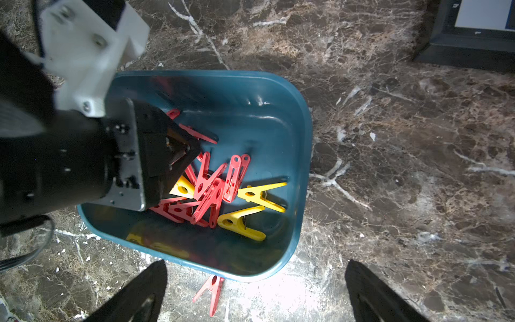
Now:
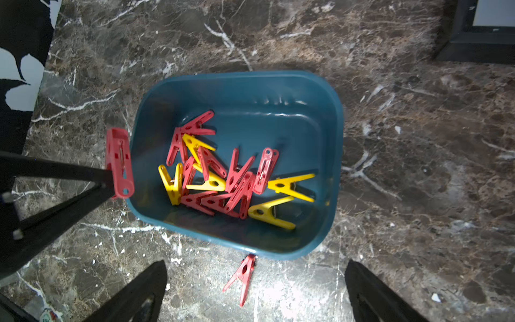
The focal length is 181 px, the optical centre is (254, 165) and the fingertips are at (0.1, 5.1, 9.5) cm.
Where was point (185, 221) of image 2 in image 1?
[151, 232]
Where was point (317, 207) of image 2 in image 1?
[288, 217]
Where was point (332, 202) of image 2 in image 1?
[299, 212]
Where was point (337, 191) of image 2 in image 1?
[305, 200]
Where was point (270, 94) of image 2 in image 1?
[239, 94]
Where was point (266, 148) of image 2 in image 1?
[234, 155]
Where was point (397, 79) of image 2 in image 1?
[374, 81]
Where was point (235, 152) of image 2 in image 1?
[205, 156]
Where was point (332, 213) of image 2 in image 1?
[299, 223]
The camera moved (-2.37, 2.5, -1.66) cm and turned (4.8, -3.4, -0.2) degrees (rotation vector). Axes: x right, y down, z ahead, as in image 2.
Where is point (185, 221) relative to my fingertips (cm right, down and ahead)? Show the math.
Match in image 1: (151, 232)
Lens distortion: small
Corrected for the turn = (151, 232) rotated by (-4.8, 3.4, 0.2) degrees = (161, 247)
Shift in y = 247 - 221 = 26 px
Pixels from centre = 247 - 165 = 82 px
Depth = (focal length * move down - pixels from centre * move ahead) / shift = (181 * 2.5 - 82 * (-1.66)) / 26 = (452.5 - (-136.12)) / 26 = 588.62 / 26 = 22.6 cm
Right of the camera ≈ -8.6 cm
Down from the camera ≈ 6.5 cm
Offset = (right, down, depth) - fingertips = (-8.6, 6.5, 22.6) - (0.1, 5.1, 9.5) = (-8.7, 1.4, 13.1) cm
Between the fingers? no
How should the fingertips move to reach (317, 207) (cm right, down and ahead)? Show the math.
Match in image 1: (288, 217)
Lens distortion: small
Corrected for the turn = (288, 217) rotated by (-4.8, 3.4, 0.2) degrees = (300, 235)
Shift in y = 235 - 207 = 28 px
Pixels from centre = 235 - 165 = 70 px
Depth = (focal length * move down - pixels from centre * move ahead) / shift = (181 * 2.5 - 70 * (-1.66)) / 28 = (452.5 - (-116.2)) / 28 = 568.7 / 28 = 20.3 cm
Right of the camera ≈ 7.0 cm
Down from the camera ≈ 4.4 cm
Offset = (right, down, depth) - fingertips = (7.0, 4.4, 20.3) - (0.1, 5.1, 9.5) = (6.9, -0.7, 10.8) cm
Between the fingers? no
